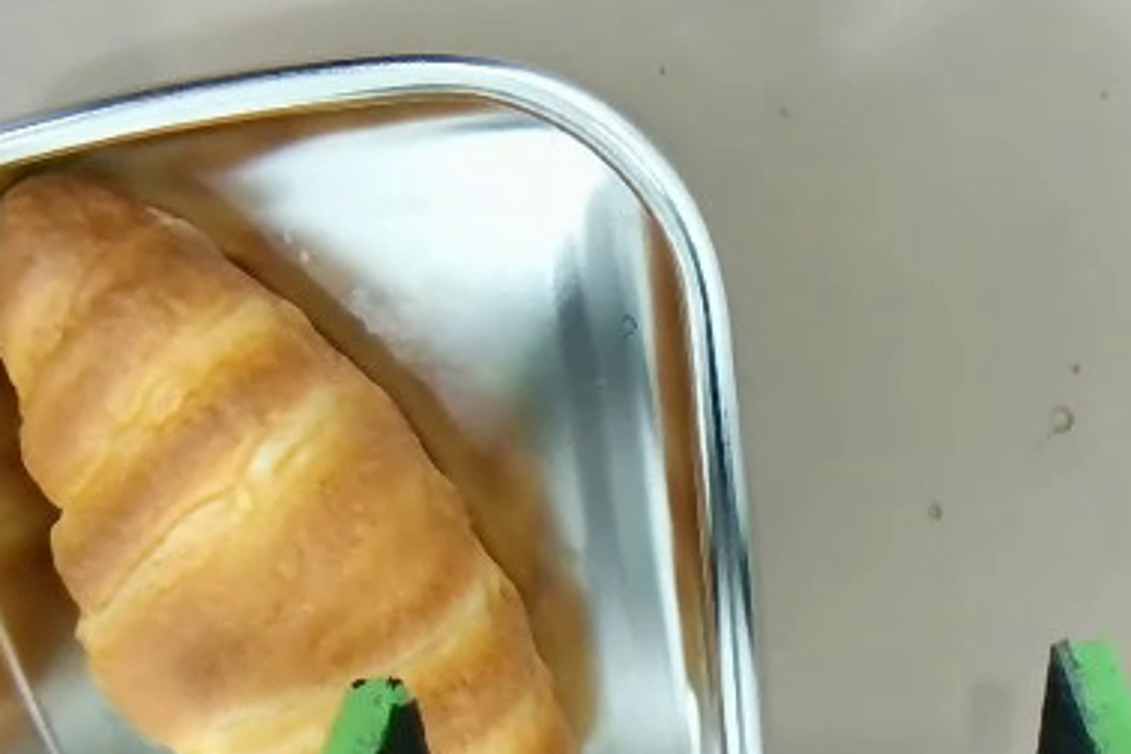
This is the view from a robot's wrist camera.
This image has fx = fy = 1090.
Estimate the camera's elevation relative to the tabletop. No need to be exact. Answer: Around 6 in.
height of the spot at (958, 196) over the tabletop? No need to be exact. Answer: Around 0 in.
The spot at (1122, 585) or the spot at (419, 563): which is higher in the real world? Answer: The spot at (419, 563).
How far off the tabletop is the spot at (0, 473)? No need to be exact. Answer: Around 1 in.
